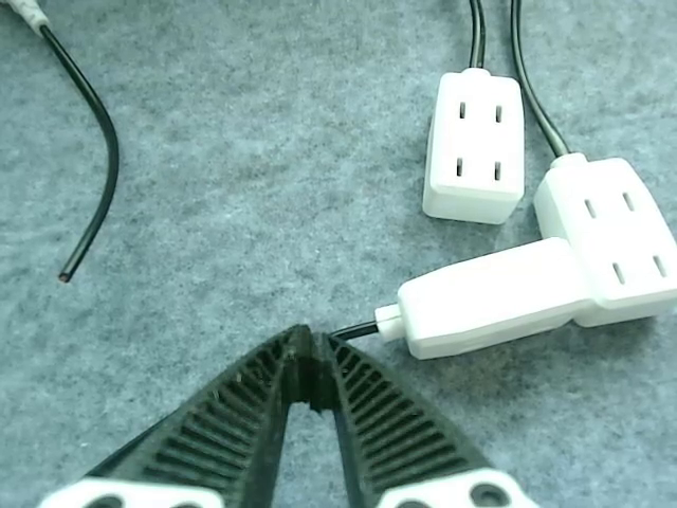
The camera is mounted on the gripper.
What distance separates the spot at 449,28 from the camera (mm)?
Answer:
198 mm
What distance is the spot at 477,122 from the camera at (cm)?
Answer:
15.7 cm
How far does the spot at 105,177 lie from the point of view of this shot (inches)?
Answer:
7.0 in
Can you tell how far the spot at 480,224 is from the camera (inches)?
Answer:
6.5 in
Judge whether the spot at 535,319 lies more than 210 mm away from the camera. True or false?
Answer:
false
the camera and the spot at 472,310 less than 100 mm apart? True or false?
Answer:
false
